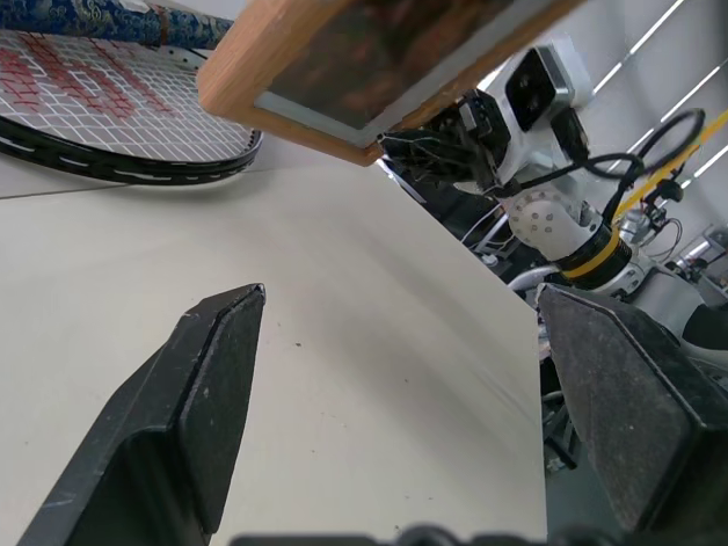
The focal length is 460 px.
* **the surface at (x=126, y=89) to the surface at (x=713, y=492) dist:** 48.5 cm
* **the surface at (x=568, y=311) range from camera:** 9.4 cm
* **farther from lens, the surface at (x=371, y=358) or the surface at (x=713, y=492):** the surface at (x=371, y=358)
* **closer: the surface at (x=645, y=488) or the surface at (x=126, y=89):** the surface at (x=645, y=488)
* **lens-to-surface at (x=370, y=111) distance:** 31.6 cm
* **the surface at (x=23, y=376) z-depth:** 20.3 cm
